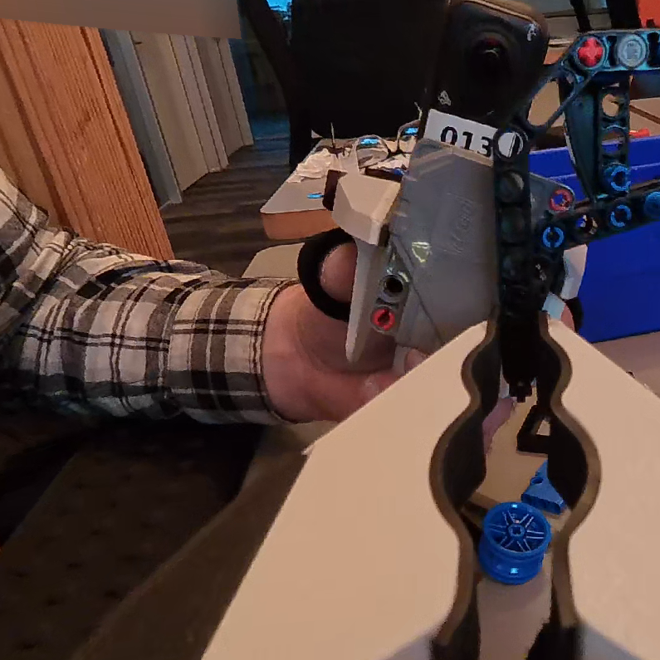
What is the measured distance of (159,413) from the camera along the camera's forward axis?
1.360ft

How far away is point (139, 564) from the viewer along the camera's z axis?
324 millimetres

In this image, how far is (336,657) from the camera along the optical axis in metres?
0.067

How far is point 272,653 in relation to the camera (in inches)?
2.72

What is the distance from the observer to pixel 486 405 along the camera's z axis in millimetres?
121
